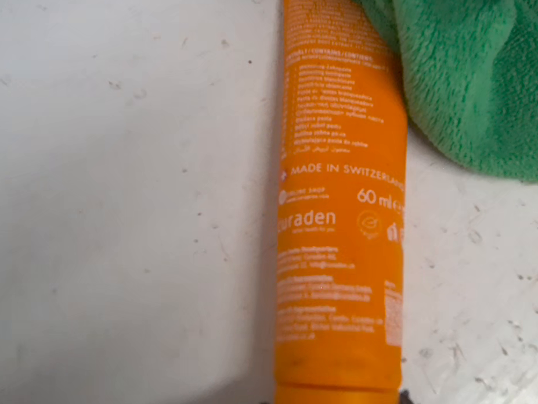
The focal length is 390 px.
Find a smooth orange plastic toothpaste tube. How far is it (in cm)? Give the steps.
Location: (341, 197)
Opposite edges: (277, 243), (401, 245)
Apparent span = √((401 - 277)² + (245 - 243)²) = 124 px
Physical span ≈ 3.1 cm
Distance from the camera = focal length · physical span / apparent span = 390 · 3.1 / 124 = 9.8 cm
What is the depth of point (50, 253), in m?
0.104
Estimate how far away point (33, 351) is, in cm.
9.7
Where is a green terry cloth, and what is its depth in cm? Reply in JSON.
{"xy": [488, 16], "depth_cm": 10.2}
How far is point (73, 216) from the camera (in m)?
0.107
